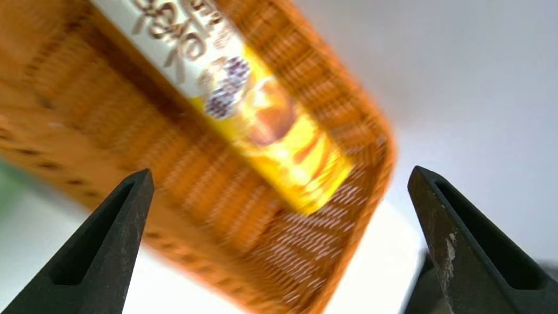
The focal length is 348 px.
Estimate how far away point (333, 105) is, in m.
0.286
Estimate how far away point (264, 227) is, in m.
0.319
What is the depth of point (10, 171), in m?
0.234
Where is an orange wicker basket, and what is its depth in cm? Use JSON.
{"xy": [237, 224], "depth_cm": 30.6}
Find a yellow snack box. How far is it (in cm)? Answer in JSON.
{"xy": [247, 101], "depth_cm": 23.6}
